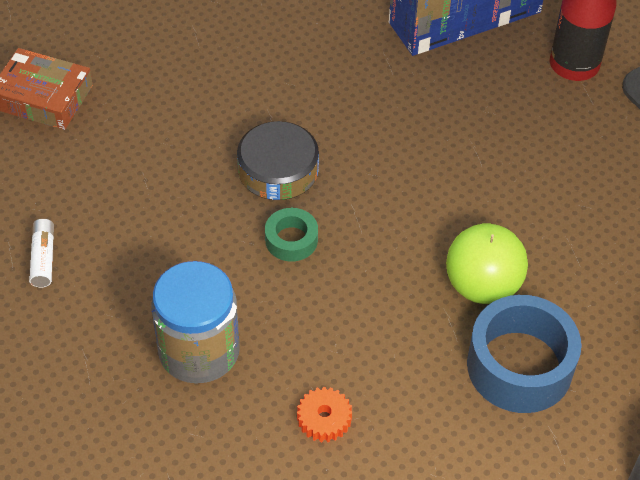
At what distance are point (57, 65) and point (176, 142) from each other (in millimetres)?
160

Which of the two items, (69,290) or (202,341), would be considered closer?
(202,341)

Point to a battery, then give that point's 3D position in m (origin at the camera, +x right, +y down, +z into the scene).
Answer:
(41, 253), at (-0.275, 0.013, 1.303)

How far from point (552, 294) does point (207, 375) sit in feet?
1.154

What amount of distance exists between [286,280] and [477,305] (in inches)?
7.49

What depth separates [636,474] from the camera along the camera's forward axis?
1.143 metres

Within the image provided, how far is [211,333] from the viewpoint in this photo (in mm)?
1177

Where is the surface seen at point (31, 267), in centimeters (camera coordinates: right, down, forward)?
(-28.3, 2.7, 129.7)

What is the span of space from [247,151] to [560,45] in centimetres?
37.2

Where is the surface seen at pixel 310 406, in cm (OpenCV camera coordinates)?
(-0.9, 15.3, 121.4)

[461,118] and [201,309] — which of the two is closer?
[201,309]

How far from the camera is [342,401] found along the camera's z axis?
1217 mm

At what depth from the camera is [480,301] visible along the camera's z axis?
1.271 metres

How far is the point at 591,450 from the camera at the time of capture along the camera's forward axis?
1206 mm

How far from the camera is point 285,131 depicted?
54.44 inches

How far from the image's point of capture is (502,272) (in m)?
1.247

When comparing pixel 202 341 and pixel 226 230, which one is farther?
pixel 226 230

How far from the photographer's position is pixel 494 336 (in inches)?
50.08
